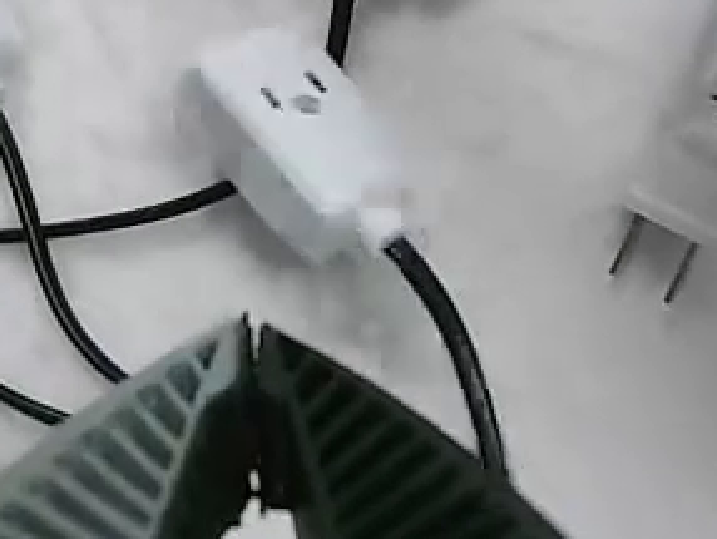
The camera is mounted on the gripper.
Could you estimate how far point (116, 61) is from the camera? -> The camera is 0.268 m from point (116, 61).
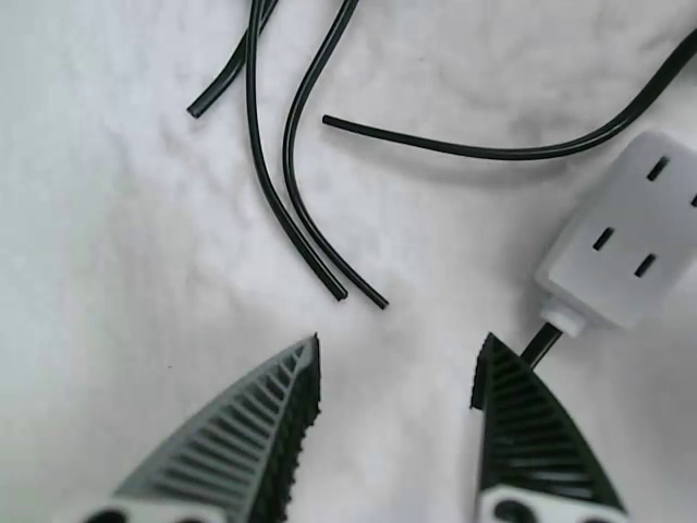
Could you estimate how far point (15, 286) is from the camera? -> The camera is 0.197 m from point (15, 286).
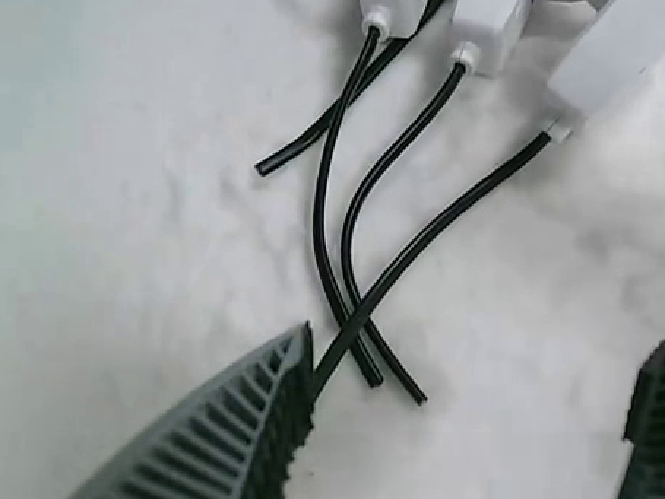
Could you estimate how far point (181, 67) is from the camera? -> The camera is 0.270 m from point (181, 67).
